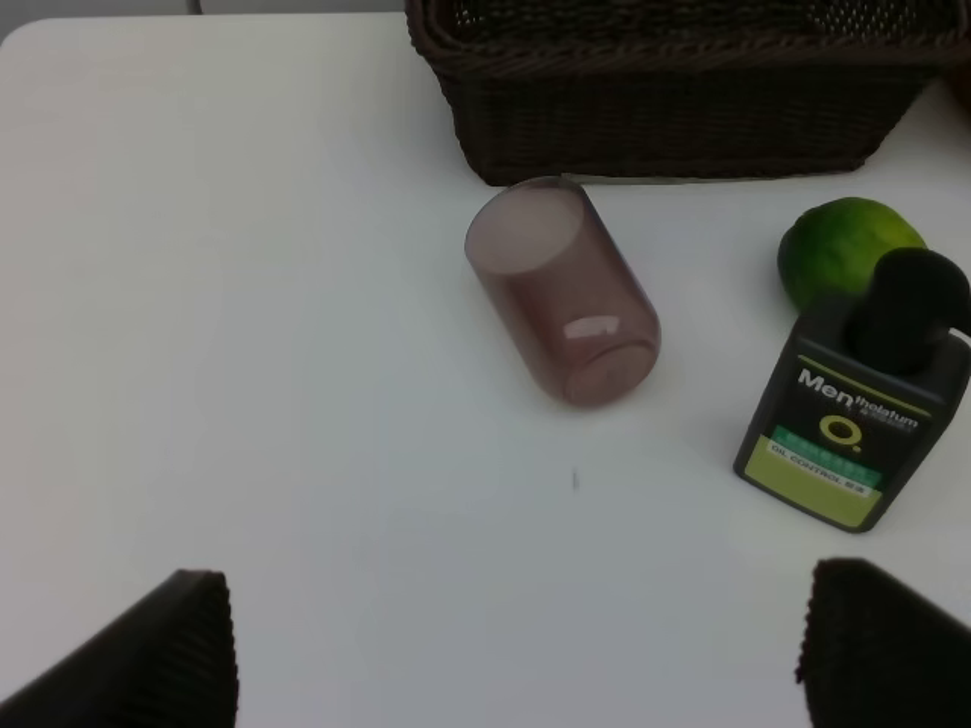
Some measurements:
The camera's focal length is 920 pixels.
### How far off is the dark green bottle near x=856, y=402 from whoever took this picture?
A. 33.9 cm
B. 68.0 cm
A

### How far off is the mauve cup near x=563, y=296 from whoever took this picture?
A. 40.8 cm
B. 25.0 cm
A

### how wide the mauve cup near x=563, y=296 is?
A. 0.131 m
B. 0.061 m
B

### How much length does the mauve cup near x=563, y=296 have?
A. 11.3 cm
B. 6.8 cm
A

